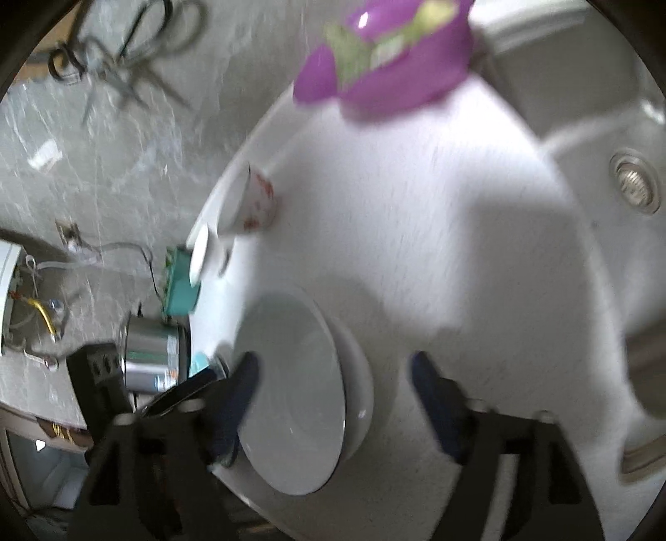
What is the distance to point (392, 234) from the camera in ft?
0.62

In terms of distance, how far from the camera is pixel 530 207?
0.11 metres

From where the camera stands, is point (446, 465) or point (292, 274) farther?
point (292, 274)

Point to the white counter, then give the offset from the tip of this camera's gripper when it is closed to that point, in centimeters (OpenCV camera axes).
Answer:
(437, 233), offset (7.0, -7.4, 3.2)

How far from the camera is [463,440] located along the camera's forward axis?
60mm

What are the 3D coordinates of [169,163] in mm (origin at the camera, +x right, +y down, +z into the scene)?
(-320, -243, 377)

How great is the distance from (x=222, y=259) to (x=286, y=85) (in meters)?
0.33

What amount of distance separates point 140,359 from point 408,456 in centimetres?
65.2

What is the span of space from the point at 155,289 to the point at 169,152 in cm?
62.9

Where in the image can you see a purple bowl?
[387,63]

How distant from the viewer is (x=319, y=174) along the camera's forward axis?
28.3cm

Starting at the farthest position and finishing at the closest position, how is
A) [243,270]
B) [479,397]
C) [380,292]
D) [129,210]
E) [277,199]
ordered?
[129,210]
[243,270]
[277,199]
[380,292]
[479,397]

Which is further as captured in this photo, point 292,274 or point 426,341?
point 292,274

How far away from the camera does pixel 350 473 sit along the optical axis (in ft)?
0.57

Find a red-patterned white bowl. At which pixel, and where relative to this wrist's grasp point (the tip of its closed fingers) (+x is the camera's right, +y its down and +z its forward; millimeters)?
(250, 200), offset (-109, -151, 176)

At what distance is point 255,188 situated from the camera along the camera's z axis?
0.30 m

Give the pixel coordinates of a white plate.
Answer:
(296, 395)

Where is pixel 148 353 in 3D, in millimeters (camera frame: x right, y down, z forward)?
(-477, 168, 515)

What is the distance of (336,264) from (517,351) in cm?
16.6

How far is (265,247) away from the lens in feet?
1.15

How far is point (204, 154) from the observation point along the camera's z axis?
1.251 ft
